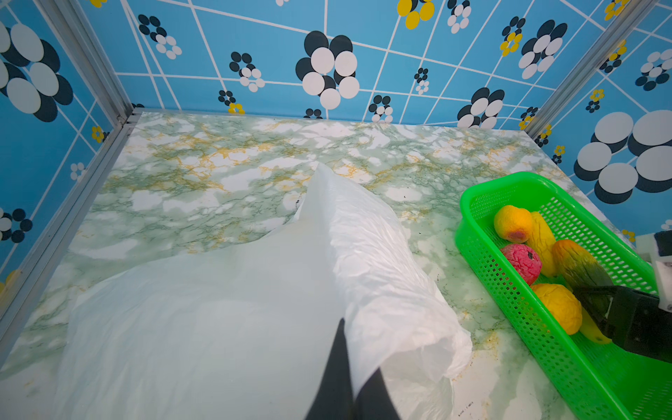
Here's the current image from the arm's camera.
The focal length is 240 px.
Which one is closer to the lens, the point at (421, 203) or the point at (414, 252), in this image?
The point at (414, 252), by the look of it.
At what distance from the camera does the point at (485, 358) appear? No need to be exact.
About 346mm.
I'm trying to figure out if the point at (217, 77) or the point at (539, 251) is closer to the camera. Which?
The point at (539, 251) is nearer the lens.
